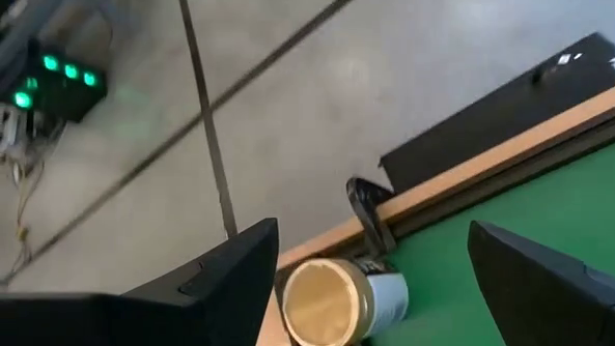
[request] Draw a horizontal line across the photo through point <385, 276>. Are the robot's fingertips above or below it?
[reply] above
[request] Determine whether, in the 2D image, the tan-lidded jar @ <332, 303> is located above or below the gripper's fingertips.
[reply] below
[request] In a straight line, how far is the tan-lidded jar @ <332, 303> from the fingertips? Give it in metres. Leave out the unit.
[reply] 0.123
